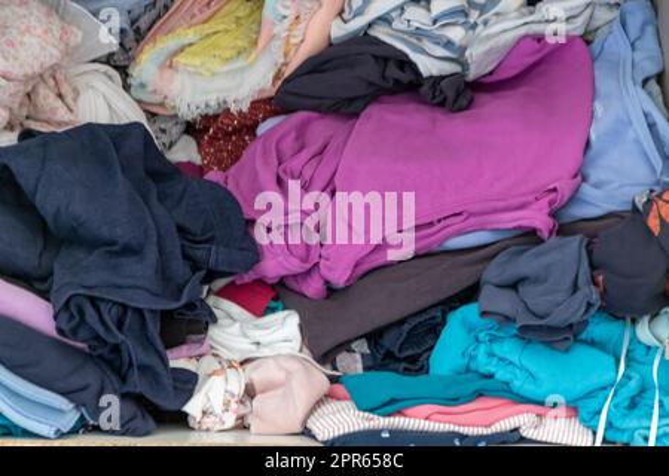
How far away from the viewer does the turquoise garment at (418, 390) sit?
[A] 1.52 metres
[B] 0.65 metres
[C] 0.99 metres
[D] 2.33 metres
[A]
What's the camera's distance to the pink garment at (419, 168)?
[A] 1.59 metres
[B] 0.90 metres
[A]
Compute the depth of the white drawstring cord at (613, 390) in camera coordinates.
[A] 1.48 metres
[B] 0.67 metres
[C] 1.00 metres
[A]
